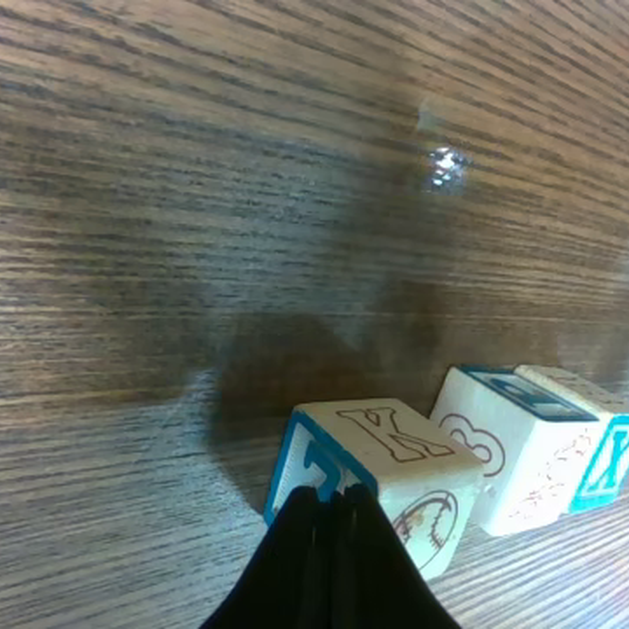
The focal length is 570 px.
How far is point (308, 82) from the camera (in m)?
0.094
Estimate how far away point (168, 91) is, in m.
0.082
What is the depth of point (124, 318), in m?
0.091
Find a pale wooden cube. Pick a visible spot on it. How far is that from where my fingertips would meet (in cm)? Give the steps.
Where the fingertips would meet: at (329, 516), depth ≈ 9.5 cm
Pale wooden cube: at (366, 442), depth ≈ 10.9 cm
Forward = object depth - fingertip depth = 10.9 - 9.5 = 1.4 cm
Right of the fingertips ≈ 0.7 cm
Down from the fingertips ≈ -0.9 cm
Straight-line distance = √(forward² + right² + down²) = √(1.4² + 0.7² + (-0.9)²) = 1.8 cm
